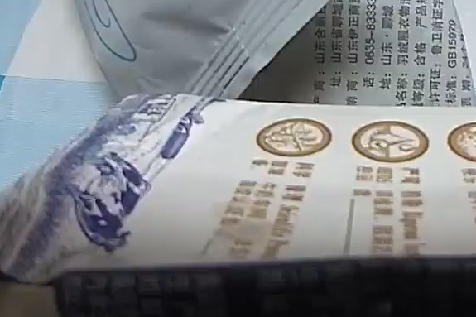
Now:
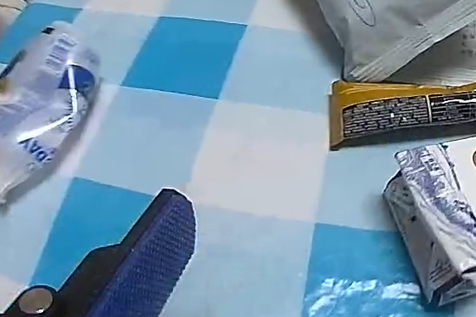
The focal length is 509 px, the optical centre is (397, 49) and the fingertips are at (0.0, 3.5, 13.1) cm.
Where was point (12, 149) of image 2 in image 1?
out of view
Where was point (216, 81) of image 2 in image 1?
out of view
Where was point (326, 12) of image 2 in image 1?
[89, 35]
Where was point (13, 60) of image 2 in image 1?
out of view
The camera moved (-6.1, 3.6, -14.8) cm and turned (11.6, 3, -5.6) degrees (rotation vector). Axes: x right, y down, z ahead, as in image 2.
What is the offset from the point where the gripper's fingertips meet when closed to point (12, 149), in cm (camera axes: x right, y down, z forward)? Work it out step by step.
Same point in image 1: out of view, so can't triangulate
Estimated depth: about 16.7 cm
Right of the camera: about -16.3 cm
Down from the camera: about 4.3 cm
From the fingertips = (right, down, depth) - fingertips = (-16.3, 4.3, 16.7) - (0.0, 3.5, 13.1) = (-16.3, 0.8, 3.6) cm
Between the fingers? no
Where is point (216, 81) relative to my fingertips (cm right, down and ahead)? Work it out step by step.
Same point in image 1: out of view, so can't triangulate
Estimated depth: about 24.1 cm
Right of the camera: about -9.0 cm
Down from the camera: about 1.6 cm
From the fingertips = (right, down, depth) - fingertips = (-9.0, 1.6, 24.1) - (0.0, 3.5, 13.1) = (-9.0, -1.9, 11.0) cm
Between the fingers? no
